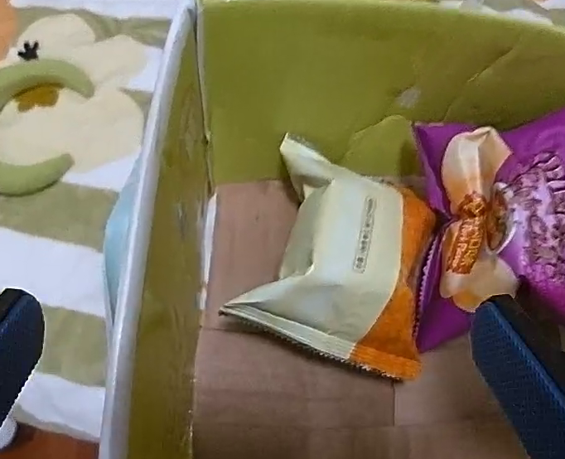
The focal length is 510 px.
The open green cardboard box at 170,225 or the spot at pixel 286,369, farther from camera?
the spot at pixel 286,369
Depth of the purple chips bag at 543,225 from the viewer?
around 9in
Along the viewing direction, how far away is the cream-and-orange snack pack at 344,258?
around 9in
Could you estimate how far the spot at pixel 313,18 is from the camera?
around 9in
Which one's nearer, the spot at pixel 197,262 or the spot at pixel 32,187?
the spot at pixel 197,262
